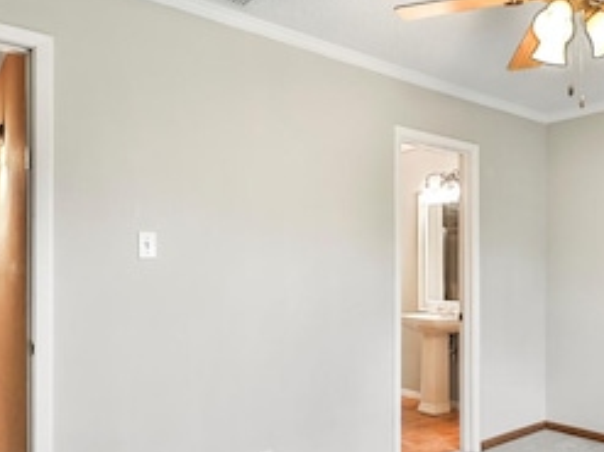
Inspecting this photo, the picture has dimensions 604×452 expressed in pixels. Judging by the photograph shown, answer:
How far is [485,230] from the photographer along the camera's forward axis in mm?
4103

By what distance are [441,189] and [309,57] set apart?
2.44m

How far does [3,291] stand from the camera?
3.90 metres

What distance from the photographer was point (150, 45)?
2949mm

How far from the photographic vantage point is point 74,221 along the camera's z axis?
2736 mm

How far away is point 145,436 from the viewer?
2.81 m

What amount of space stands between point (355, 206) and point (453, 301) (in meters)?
2.31

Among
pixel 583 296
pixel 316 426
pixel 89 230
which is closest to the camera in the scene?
pixel 89 230

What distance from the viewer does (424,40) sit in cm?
323

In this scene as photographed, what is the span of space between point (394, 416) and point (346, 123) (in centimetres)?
174

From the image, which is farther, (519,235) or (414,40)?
(519,235)

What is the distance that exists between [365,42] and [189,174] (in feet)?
3.90

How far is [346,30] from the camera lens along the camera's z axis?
127 inches

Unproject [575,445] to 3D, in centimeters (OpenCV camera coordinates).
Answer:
(193, 156, 390)

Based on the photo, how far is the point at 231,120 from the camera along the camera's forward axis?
3124 millimetres

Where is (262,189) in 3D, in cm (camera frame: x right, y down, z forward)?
(-15, -17, 320)

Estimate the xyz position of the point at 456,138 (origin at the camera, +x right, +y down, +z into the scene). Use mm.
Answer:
(1053, -580, 3984)

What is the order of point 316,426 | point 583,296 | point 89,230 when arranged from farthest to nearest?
point 583,296, point 316,426, point 89,230

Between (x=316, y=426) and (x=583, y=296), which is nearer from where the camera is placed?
(x=316, y=426)

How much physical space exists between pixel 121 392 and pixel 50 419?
27 centimetres

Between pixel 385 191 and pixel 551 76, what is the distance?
4.28 feet

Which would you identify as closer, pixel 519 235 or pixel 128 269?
pixel 128 269

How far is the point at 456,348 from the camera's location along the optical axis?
519cm
